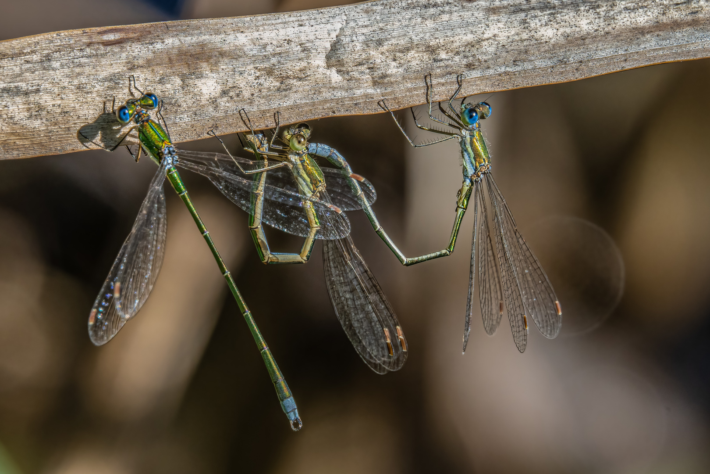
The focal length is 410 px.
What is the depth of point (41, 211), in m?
0.05
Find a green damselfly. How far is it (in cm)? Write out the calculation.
Location: (153, 241)
Edge pixels: (130, 79), (292, 429)
Apparent span = sqrt((292 - 130)^2 + (429 - 79)^2) = 386 px
Actual span: about 3.9 cm
Depth = focal length * actual span / apparent span = 410 * 3.9 / 386 = 4.1 cm
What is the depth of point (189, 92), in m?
0.04
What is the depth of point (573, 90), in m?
0.06
